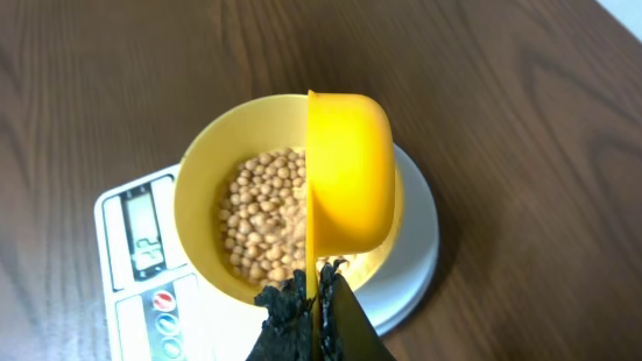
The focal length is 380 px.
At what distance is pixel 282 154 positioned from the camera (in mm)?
246

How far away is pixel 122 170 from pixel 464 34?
1.051 ft

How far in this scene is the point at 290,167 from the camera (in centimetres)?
24.3

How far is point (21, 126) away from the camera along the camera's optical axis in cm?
30.4

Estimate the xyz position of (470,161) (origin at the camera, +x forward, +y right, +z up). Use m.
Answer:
(0.297, 0.115, 0.015)

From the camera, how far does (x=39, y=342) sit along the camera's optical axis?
238mm

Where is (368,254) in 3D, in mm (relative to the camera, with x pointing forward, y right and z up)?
(196, 24, -38)

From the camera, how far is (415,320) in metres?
0.249

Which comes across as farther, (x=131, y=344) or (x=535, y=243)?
(x=535, y=243)

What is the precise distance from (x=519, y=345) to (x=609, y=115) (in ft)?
0.673

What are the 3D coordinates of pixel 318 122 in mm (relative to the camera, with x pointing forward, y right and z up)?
(125, -1, 19)

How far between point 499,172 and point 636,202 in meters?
0.098

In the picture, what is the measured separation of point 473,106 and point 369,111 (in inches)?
8.66

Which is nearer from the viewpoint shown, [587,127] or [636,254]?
[636,254]

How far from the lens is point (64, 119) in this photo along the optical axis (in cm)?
30.8

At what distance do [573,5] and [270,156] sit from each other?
339 mm

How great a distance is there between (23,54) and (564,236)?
0.481 meters

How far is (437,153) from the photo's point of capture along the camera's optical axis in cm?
30.0

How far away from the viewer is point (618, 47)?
346mm

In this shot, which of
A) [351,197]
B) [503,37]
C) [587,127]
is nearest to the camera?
[351,197]

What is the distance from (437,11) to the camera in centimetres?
36.3

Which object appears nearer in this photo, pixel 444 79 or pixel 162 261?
pixel 162 261

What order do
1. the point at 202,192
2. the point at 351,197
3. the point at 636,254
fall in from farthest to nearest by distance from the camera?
the point at 636,254, the point at 202,192, the point at 351,197
